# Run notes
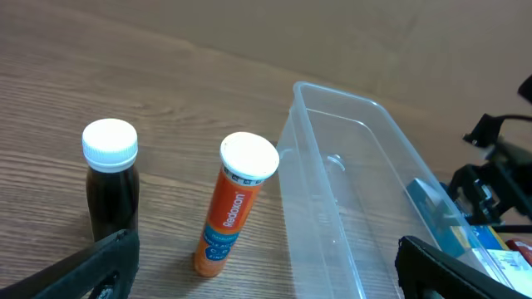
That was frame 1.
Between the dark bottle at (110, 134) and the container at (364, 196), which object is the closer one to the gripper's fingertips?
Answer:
dark bottle
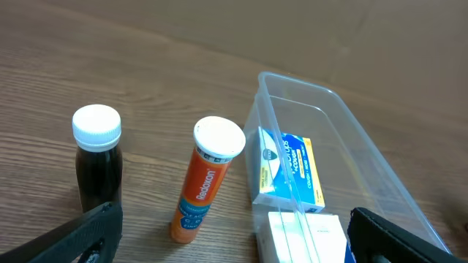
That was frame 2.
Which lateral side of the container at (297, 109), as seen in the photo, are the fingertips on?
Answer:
left
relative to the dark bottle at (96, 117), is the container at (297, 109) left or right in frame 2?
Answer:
right
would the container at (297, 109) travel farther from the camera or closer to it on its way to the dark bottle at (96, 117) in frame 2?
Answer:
closer
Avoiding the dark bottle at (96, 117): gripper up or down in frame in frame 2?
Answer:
down
